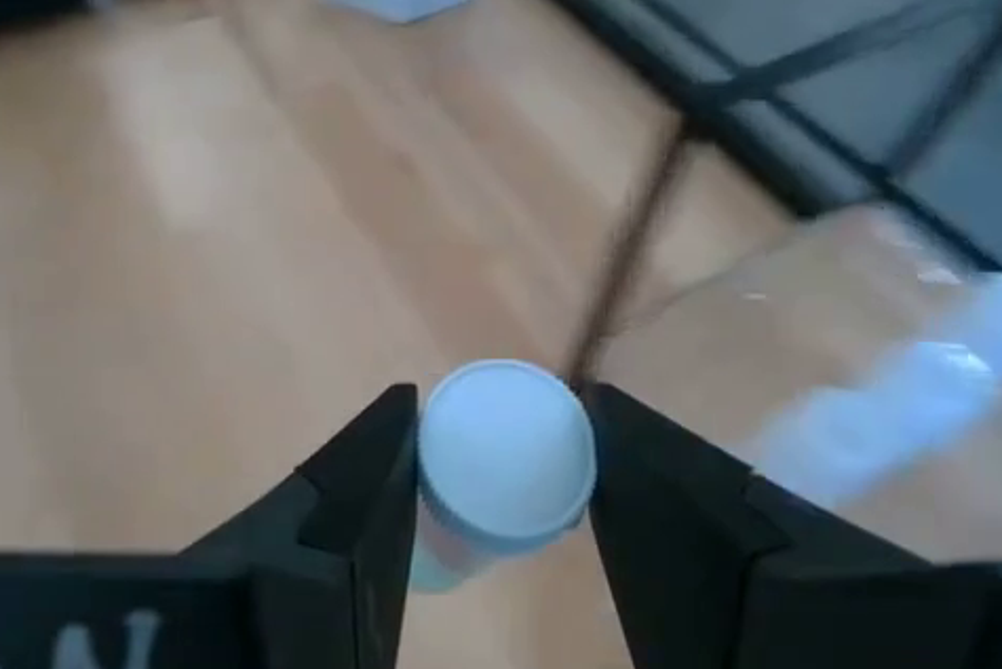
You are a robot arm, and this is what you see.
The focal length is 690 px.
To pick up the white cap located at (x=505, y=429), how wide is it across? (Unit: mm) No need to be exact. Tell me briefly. I'd estimate 24 mm.
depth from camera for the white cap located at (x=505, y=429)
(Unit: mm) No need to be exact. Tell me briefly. Depth: 97 mm.
